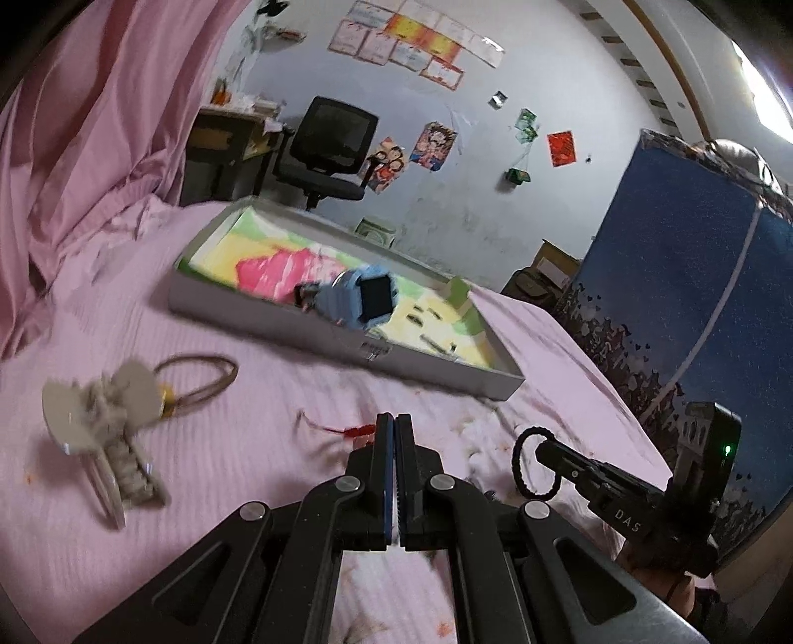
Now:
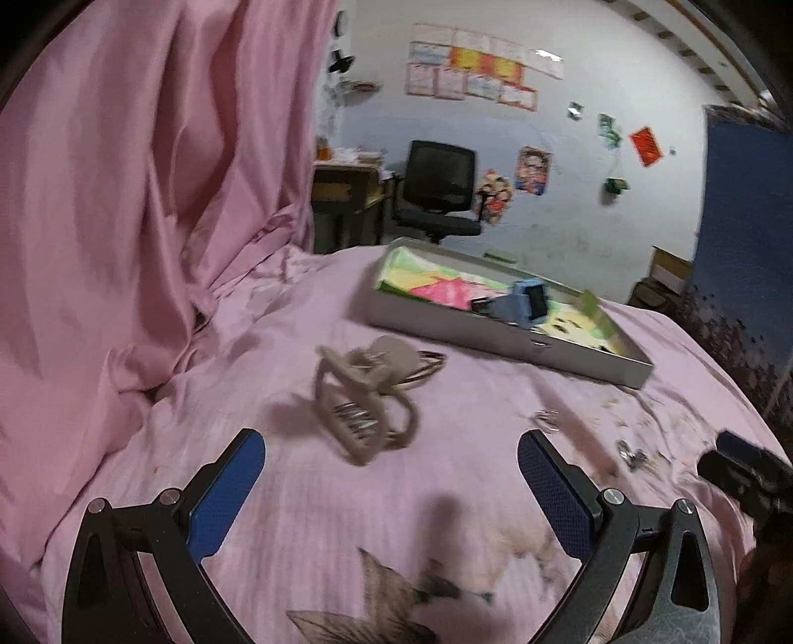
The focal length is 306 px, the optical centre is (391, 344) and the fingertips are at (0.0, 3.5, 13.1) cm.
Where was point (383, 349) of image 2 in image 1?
[125, 380]
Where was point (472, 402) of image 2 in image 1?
[261, 438]
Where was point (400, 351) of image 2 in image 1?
[139, 389]
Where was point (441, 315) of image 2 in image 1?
[250, 308]
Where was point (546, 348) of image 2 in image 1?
[384, 355]
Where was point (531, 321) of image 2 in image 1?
[364, 322]
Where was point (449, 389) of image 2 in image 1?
[238, 414]
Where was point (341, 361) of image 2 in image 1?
[67, 401]
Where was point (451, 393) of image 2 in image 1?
[239, 421]
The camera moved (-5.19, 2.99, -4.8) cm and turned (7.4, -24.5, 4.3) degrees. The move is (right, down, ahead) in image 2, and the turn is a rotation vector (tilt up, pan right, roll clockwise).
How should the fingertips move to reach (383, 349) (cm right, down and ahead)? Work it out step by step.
Match in image 1: (125, 380)
Lens distortion: too large to triangulate
Depth by eye: about 15.4 cm
Right of the camera = (x - centre x) * depth / focal length = (383 - 391) * 15.4 / 306 = -0.4 cm
Down from the camera = (y - centre y) * depth / focal length = (349 - 344) * 15.4 / 306 = 0.3 cm
Offset = (right, down, depth) - fingertips = (-0.4, 0.3, 15.4) - (0.0, 3.5, 13.1) = (-0.4, -3.2, 2.3) cm
Between the fingers? no
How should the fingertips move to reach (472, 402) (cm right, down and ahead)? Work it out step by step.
Match in image 1: (261, 438)
Lens distortion: large, but it has little effect on this depth
Corrected for the turn = (261, 438) rotated by (-7.4, 24.5, -4.3) degrees = (405, 479)
Disparity in y = 479 - 402 = 77 px
Pixels from centre = 479 - 344 = 135 px
Depth = (focal length * move down - pixels from centre * move ahead) / disparity = (306 * 2.99 - 135 * (-4.8)) / 77 = (914.94 - (-648)) / 77 = 1562.94 / 77 = 20.3 cm
Right of the camera: about 5.6 cm
Down from the camera: about 4.0 cm
Offset = (right, down, depth) - fingertips = (5.6, 4.0, 20.3) - (0.0, 3.5, 13.1) = (5.6, 0.5, 7.2) cm
Between the fingers? no
